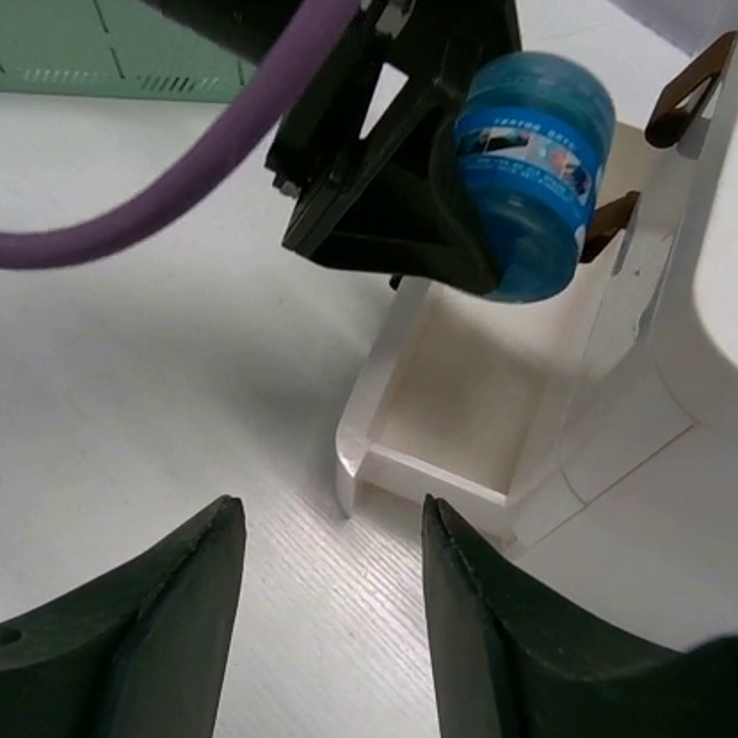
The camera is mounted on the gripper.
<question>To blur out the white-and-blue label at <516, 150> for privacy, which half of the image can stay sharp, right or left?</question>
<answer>Left</answer>
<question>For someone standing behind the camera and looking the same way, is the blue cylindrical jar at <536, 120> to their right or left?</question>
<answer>Right</answer>
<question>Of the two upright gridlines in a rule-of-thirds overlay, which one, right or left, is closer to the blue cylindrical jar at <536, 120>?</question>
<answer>Right</answer>
